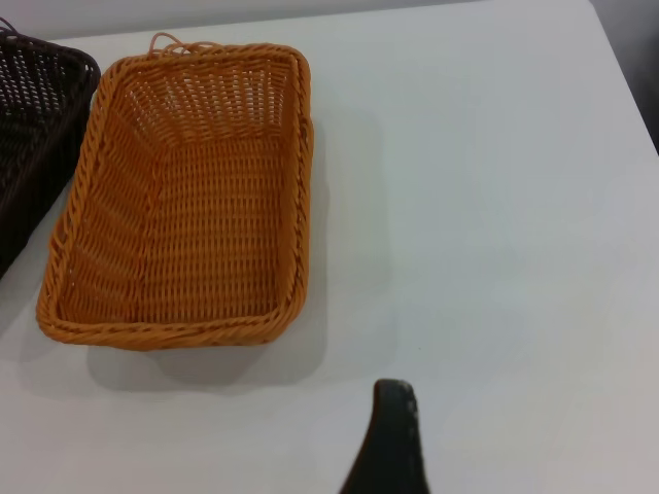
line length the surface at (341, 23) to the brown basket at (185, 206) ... 12.0 inches
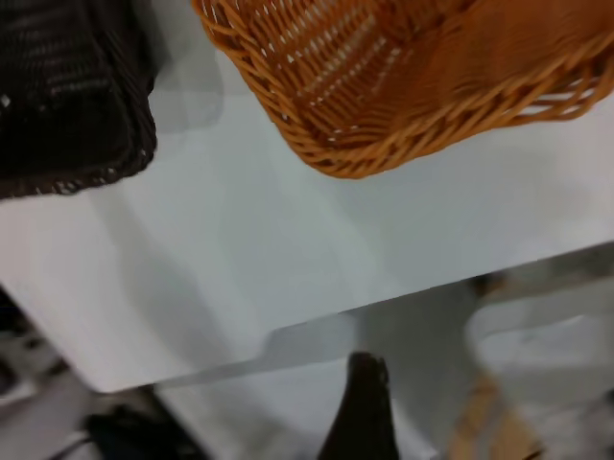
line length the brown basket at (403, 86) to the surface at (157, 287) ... 15.9 inches
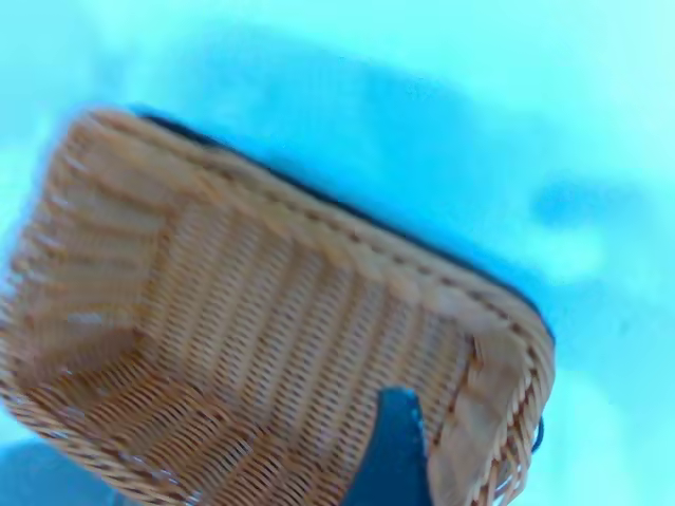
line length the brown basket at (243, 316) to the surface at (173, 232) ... 3.1 inches
